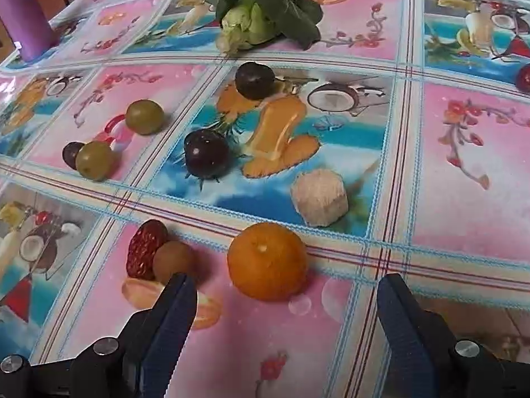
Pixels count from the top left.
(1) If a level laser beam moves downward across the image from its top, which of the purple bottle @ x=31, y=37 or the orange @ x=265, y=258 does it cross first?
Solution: The purple bottle.
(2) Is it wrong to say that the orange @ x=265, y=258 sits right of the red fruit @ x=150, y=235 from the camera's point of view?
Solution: No.
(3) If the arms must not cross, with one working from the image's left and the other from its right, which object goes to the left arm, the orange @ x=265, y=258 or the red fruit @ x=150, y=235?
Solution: The red fruit.
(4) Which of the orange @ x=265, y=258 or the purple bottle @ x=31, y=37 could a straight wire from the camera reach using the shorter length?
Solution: The orange.
